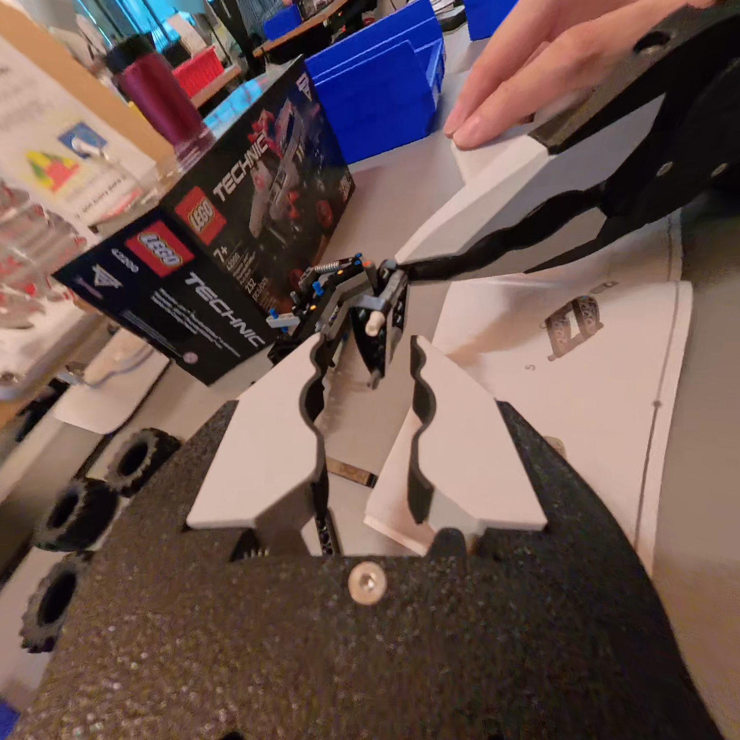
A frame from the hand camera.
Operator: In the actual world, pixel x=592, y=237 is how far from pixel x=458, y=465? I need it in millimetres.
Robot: 153 millimetres
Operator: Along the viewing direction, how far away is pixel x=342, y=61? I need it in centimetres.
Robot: 52.7 centimetres
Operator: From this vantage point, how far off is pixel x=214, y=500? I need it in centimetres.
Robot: 6.6 centimetres
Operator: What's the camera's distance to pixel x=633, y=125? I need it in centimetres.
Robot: 11.0 centimetres
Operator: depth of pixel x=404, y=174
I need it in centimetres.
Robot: 39.7 centimetres
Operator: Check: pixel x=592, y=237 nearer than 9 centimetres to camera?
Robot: no
